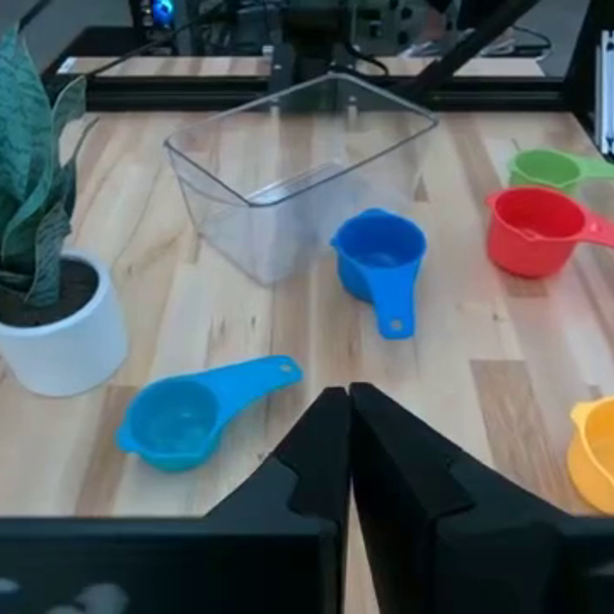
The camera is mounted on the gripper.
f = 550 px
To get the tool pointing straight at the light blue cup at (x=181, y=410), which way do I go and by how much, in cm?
Along its own axes, the gripper should go toward the light blue cup at (x=181, y=410) by 9 cm to the left and 15 cm down.
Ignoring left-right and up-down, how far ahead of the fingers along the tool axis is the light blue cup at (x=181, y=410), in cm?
Counting only the direction the gripper points, the light blue cup at (x=181, y=410) is ahead of the jaw tips by 26 cm.
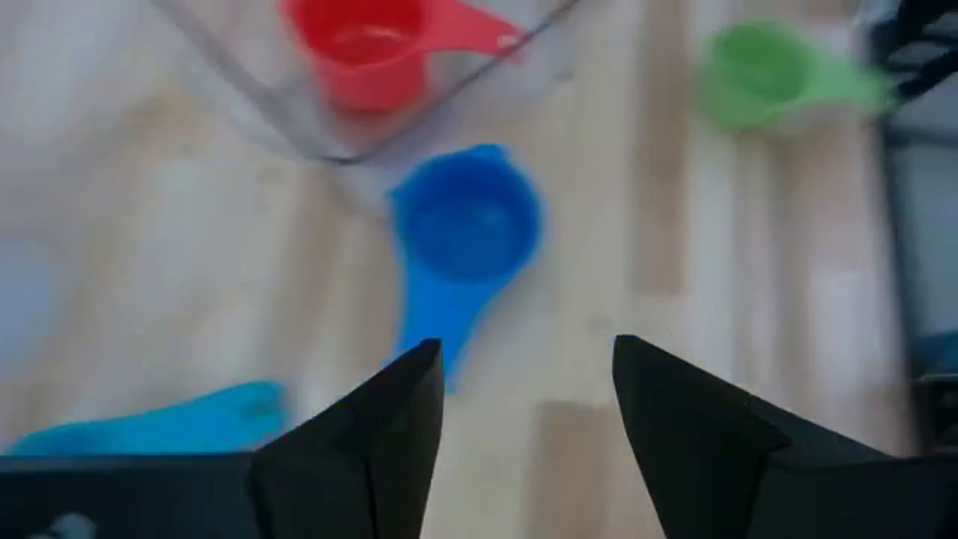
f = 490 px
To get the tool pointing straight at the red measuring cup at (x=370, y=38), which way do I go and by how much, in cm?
Along its own axes, the gripper should go toward the red measuring cup at (x=370, y=38) by 9 cm to the left and 10 cm up.
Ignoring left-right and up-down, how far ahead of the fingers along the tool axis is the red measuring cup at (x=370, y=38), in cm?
Counting only the direction the gripper points, the red measuring cup at (x=370, y=38) is ahead of the jaw tips by 28 cm.
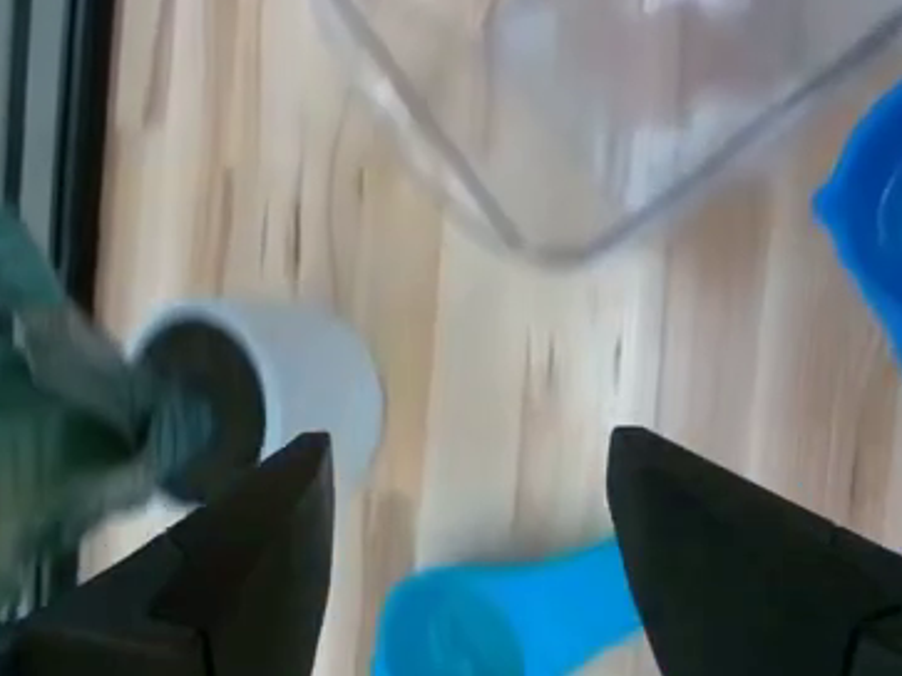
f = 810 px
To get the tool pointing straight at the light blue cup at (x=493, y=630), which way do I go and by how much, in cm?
Along its own axes, the gripper should go toward the light blue cup at (x=493, y=630) by 3 cm to the right and 17 cm down.
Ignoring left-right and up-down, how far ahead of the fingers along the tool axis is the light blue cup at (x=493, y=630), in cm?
Counting only the direction the gripper points, the light blue cup at (x=493, y=630) is ahead of the jaw tips by 16 cm.
